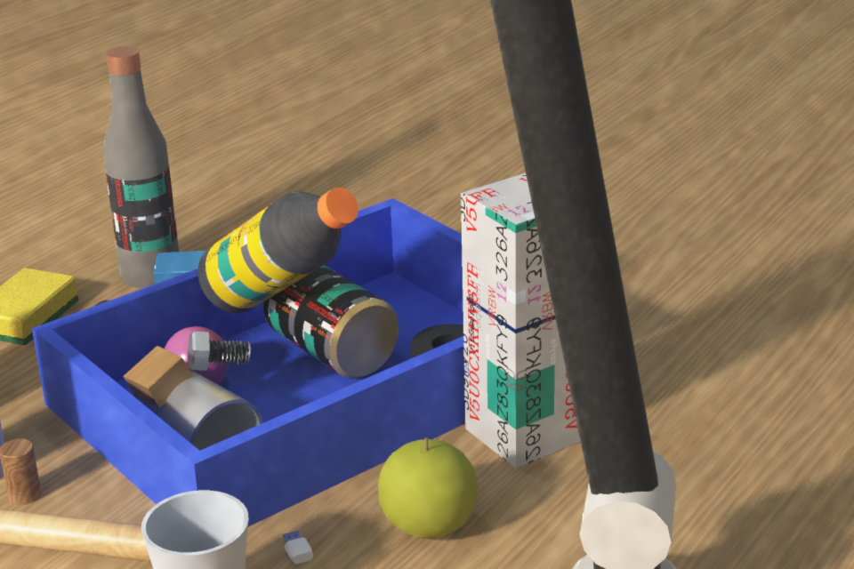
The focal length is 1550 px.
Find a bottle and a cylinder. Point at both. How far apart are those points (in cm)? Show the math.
Bottle: at (136, 173), depth ≈ 144.8 cm
Cylinder: at (20, 471), depth ≈ 118.3 cm
Offset across the image ≈ 25.0 cm
Depth offset = 144.8 - 118.3 = 26.5 cm
Total distance = sqrt(offset across the image^2 + depth offset^2) = sqrt(25.0^2 + 26.5^2) = 36.4 cm
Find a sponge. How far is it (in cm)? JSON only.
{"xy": [33, 302], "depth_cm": 143.0}
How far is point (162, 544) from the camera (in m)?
1.069
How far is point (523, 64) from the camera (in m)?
0.865
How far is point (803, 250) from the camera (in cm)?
153.7
